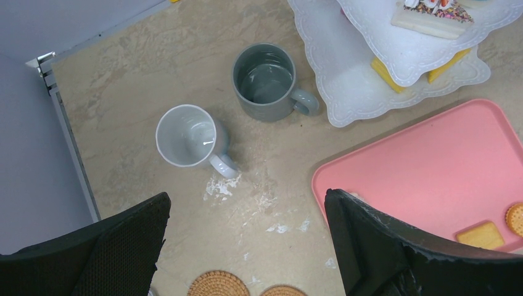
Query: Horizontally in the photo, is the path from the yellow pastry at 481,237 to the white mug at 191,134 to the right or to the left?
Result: left
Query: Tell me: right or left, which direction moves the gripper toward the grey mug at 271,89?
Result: right
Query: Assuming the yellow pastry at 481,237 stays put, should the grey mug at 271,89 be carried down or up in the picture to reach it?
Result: down
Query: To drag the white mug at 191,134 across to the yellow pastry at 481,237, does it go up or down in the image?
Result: down
